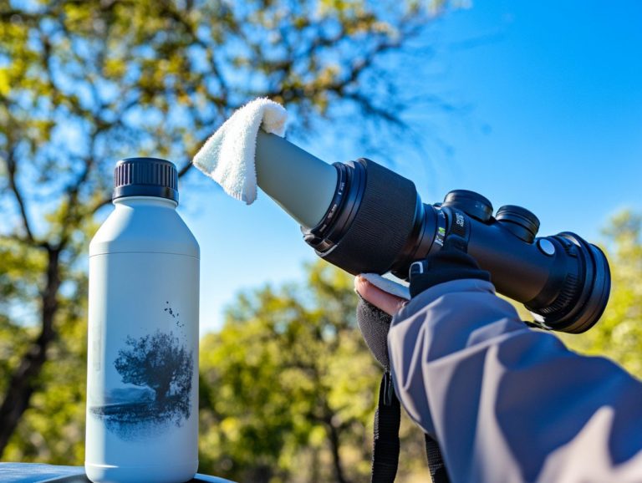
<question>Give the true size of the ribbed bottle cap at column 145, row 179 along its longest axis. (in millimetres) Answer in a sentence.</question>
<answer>The length of the ribbed bottle cap at column 145, row 179 is about 46 mm.</answer>
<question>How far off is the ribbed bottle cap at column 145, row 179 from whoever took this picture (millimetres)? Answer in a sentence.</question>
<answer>From the look of it, the ribbed bottle cap at column 145, row 179 is 684 mm from the camera.</answer>
